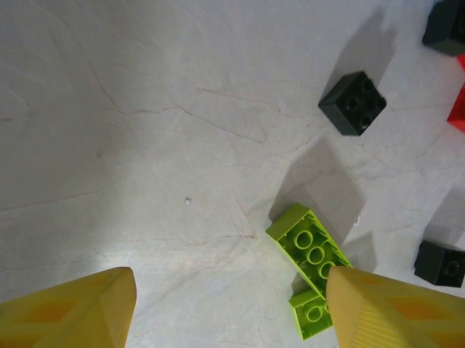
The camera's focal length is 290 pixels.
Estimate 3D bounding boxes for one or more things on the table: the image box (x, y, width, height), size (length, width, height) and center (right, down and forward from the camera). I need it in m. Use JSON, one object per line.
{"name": "black toy brick", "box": [318, 71, 69, 65], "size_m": [0.034, 0.033, 0.023], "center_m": [0.081, -0.048, 0.198]}

